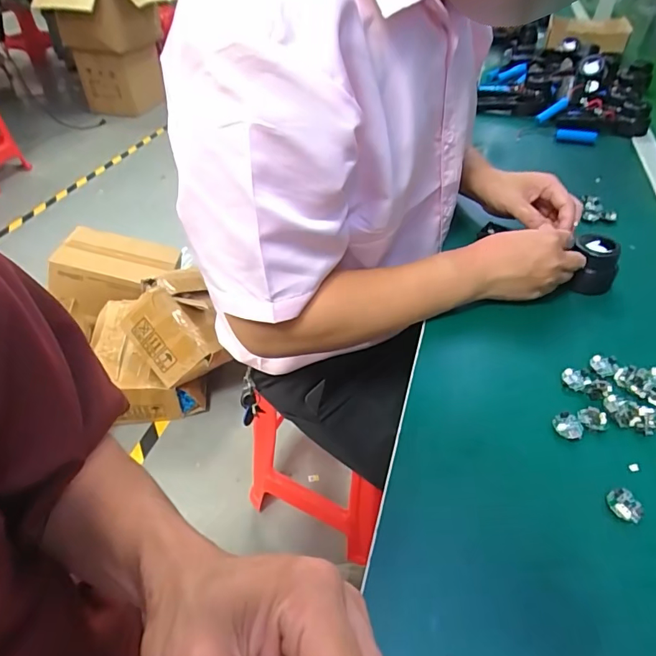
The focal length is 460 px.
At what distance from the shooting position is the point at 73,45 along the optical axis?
7.323ft

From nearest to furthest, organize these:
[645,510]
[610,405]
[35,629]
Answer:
1. [35,629]
2. [645,510]
3. [610,405]

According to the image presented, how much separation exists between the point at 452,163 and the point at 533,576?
1.363ft

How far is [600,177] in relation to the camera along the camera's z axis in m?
0.744

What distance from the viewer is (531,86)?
3.188 ft

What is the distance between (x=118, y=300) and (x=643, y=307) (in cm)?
126.3

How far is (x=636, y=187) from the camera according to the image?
0.730 metres

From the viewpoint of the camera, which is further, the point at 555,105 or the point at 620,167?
the point at 555,105

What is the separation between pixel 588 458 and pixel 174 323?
0.917 meters

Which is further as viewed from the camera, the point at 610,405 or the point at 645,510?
the point at 610,405

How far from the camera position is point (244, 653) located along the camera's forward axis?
171mm

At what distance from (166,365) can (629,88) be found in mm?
1163

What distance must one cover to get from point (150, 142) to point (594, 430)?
232.8 cm

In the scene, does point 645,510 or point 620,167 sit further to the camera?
point 620,167

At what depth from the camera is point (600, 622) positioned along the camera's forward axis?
0.967ft

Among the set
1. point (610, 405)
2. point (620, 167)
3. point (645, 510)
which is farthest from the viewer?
point (620, 167)

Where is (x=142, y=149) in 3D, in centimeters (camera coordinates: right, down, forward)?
(-88.7, -85.4, 222.6)

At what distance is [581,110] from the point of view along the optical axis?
898 millimetres

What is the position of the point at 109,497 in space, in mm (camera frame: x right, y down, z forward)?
(-133, 103, 282)

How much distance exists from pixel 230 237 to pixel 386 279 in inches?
6.48

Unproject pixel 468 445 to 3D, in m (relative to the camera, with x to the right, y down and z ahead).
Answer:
(0.118, 0.099, 0.391)

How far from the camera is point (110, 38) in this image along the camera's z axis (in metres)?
2.150

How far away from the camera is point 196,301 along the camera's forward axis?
3.686 feet
